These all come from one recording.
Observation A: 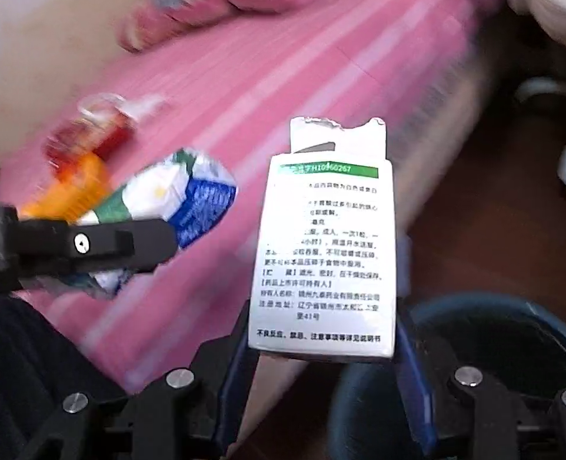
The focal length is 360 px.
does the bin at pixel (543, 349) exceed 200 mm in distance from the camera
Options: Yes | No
Yes
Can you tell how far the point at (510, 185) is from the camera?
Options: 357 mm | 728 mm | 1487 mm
728 mm
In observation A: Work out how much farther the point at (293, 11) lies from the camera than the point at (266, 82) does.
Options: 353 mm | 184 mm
184 mm
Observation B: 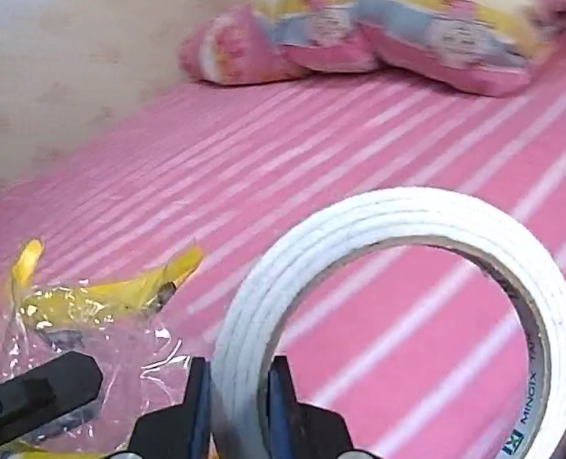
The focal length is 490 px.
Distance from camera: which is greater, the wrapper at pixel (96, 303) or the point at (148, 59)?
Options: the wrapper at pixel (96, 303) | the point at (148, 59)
the point at (148, 59)
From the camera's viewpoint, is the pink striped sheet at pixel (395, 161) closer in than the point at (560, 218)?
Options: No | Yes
No
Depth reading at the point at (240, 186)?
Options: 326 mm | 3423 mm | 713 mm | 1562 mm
713 mm
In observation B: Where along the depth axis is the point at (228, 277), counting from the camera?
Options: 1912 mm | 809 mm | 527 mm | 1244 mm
527 mm
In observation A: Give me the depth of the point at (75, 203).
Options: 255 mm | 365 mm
365 mm
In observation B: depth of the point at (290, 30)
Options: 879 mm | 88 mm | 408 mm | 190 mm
879 mm
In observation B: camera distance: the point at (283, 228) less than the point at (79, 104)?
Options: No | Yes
Yes
